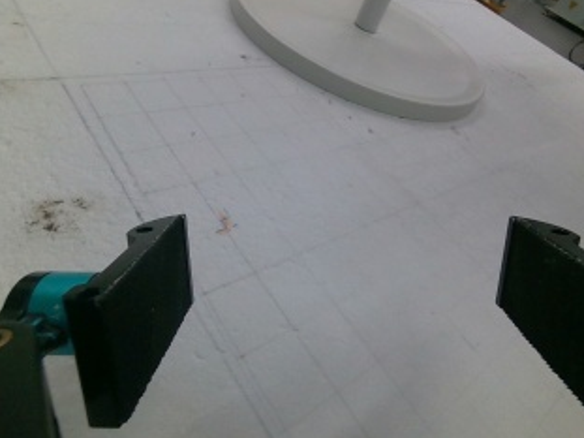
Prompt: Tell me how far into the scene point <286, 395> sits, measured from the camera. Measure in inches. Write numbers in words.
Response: Five inches.

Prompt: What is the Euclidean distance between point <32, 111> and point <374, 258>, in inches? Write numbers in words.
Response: Six inches.

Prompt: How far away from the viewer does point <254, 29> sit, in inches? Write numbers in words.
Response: Eleven inches.

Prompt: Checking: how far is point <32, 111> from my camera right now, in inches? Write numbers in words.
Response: Seven inches.

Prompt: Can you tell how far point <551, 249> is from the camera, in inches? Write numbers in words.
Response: Three inches.

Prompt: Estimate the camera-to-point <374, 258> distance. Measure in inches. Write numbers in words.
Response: Seven inches.

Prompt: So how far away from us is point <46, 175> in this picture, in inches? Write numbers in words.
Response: Six inches.

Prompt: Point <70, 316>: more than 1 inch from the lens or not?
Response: Yep.

